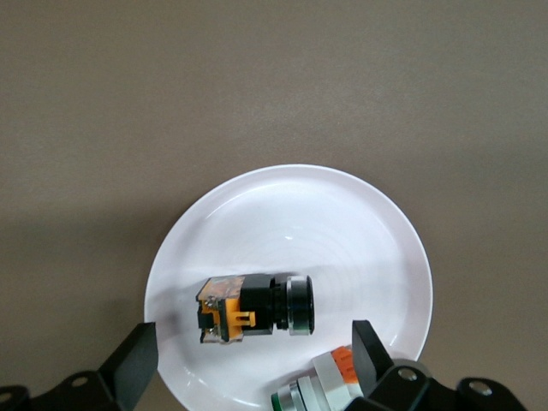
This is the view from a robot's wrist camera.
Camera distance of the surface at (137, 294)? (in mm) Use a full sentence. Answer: The camera sees the surface at (137, 294) at a depth of 216 mm.
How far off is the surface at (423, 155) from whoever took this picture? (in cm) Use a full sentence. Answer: The z-distance from the camera to the surface at (423, 155) is 22.6 cm.
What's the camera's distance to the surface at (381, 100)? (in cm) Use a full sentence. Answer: In this image, the depth of the surface at (381, 100) is roughly 21.9 cm.
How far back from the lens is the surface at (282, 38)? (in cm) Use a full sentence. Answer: The surface at (282, 38) is at a depth of 20.9 cm.
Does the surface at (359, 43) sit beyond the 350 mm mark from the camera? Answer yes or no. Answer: no
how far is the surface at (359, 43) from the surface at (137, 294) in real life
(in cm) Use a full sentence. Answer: Taking depth into account, the surface at (137, 294) and the surface at (359, 43) are 21.9 cm apart.
